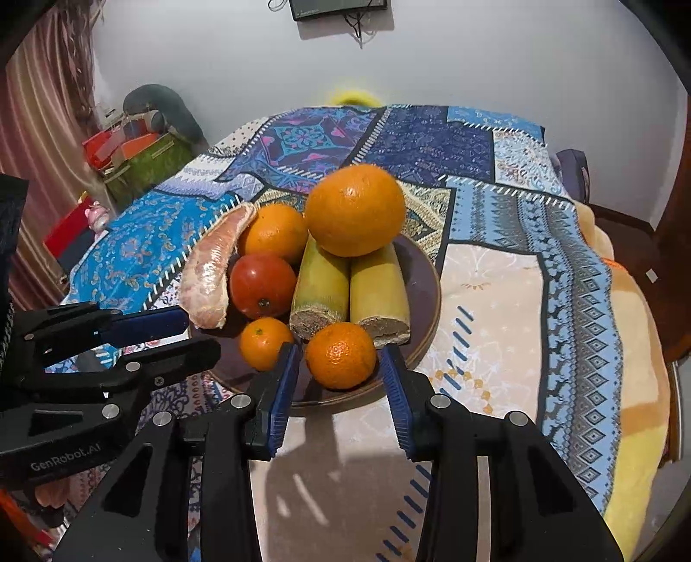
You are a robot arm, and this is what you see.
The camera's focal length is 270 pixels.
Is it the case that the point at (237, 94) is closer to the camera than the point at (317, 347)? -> nope
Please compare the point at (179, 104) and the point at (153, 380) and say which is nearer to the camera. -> The point at (153, 380).
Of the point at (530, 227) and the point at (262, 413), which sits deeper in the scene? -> The point at (530, 227).
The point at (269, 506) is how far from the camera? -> Depth: 4.4 in.
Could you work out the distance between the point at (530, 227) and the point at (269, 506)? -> About 13.5 in, straight-line.
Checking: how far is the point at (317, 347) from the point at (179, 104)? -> 62.4 in
